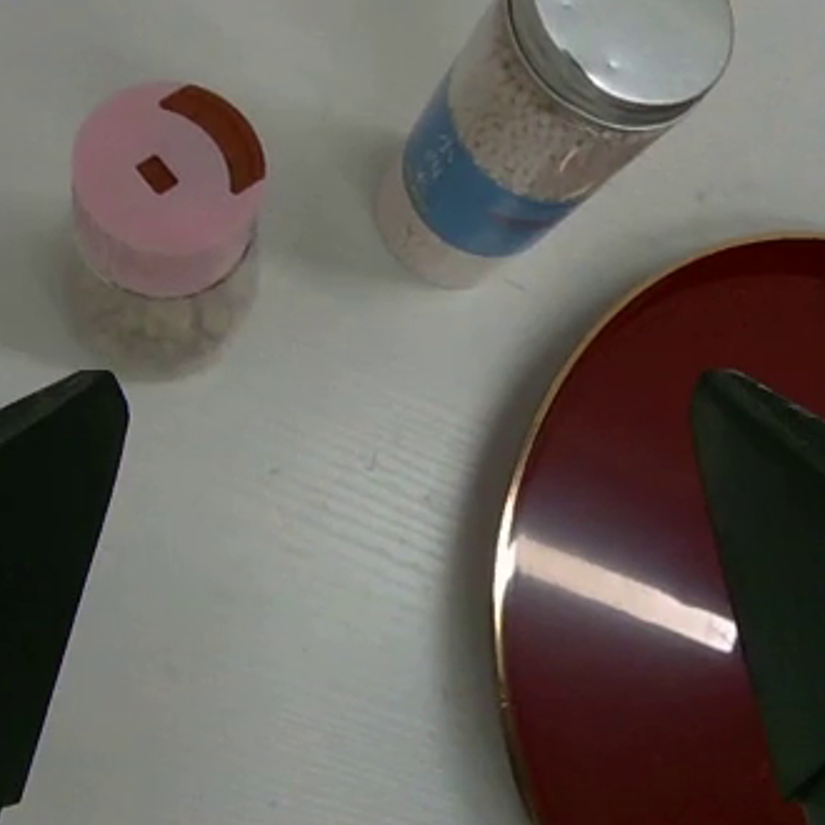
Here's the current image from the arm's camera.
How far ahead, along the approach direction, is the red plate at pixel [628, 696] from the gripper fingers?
About 0.9 inches.

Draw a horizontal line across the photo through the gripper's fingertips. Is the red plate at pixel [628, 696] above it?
No.

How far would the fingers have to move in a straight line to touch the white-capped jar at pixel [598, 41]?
About 4.8 inches.

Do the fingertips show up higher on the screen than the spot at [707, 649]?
Yes.

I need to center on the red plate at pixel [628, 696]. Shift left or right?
Right.

